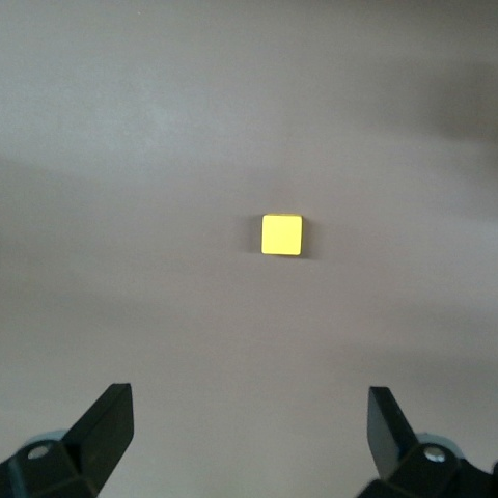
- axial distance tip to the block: 35 centimetres
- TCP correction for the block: 2 centimetres right, 5 centimetres up
